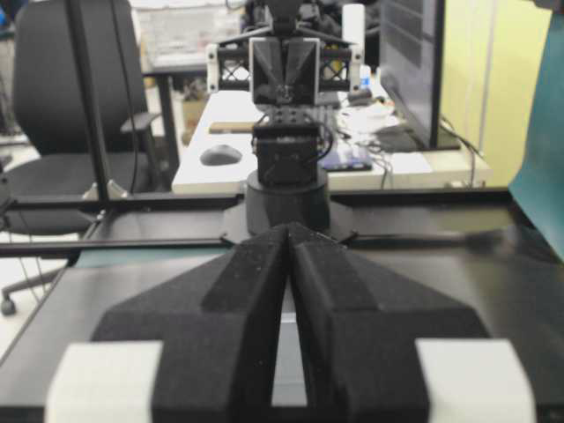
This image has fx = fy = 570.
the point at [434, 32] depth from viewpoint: 101 cm
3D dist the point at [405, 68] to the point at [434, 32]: 25 cm
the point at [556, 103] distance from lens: 79 cm
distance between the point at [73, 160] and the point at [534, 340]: 139 cm
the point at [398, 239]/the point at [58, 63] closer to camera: the point at [398, 239]
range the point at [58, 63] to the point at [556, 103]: 135 cm
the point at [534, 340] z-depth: 63 cm
